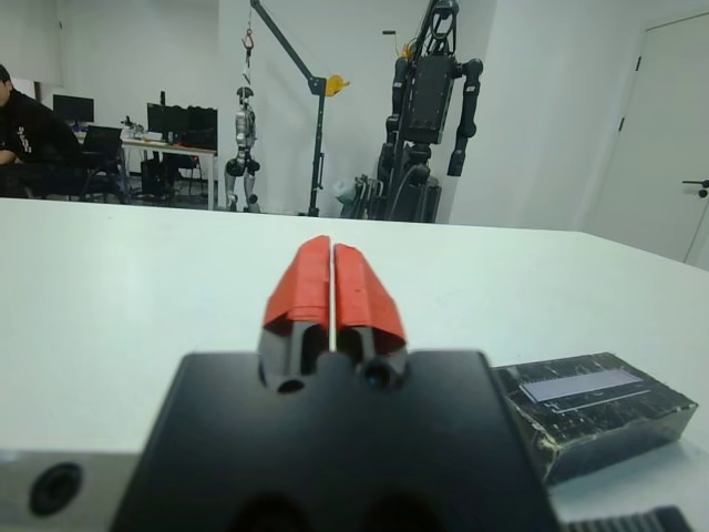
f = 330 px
(1) Which is further into the scene, the surface at (330, 24) or the lid at (583, 387)?
Solution: The surface at (330, 24).
(2) Which is further into the scene, the surface at (230, 44) or the surface at (62, 228)?
Solution: The surface at (230, 44).
(3) Which is further into the scene, the surface at (151, 316) or the surface at (472, 73)?
Solution: The surface at (472, 73).
